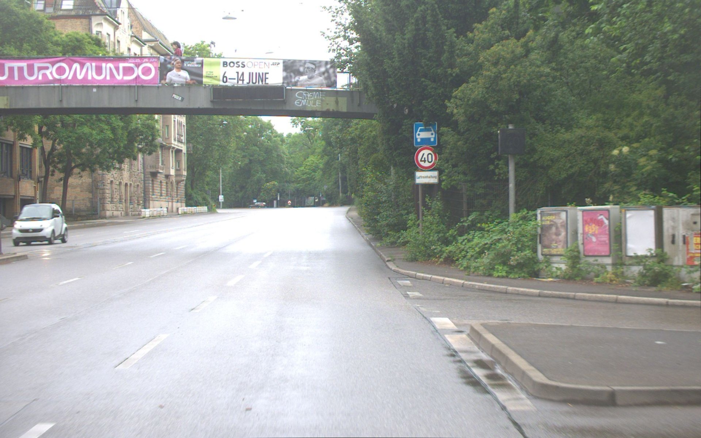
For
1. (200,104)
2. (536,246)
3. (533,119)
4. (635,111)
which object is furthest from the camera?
(200,104)

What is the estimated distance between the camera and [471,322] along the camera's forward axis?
53.9ft

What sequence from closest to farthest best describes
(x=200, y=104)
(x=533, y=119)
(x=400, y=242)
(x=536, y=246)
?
(x=536, y=246), (x=533, y=119), (x=400, y=242), (x=200, y=104)

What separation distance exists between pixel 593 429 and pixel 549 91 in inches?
876

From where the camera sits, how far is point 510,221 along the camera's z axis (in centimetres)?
2725

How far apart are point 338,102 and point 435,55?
40.2ft

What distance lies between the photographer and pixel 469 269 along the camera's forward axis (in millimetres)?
27132

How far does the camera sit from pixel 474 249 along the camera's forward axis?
2922 cm

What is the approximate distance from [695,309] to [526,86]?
9.33 metres

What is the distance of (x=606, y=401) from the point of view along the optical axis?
30.8ft

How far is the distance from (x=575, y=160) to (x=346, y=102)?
15515 millimetres

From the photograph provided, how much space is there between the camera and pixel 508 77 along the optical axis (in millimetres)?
28142

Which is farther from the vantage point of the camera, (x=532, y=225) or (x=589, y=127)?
(x=589, y=127)

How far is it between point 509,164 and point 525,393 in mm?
18877

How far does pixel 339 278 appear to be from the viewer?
25.8m

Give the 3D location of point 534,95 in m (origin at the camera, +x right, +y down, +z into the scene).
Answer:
(4.53, -2.89, 30.43)

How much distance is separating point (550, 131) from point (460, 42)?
3011 millimetres

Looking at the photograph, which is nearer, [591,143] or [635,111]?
[591,143]

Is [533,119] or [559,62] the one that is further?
[559,62]

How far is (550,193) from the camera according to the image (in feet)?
96.0

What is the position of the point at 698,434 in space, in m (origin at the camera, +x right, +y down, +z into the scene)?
(2.42, 1.51, 8.65)

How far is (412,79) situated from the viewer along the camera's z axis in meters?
31.2

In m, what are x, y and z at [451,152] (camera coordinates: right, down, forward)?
(2.61, -1.55, 31.46)
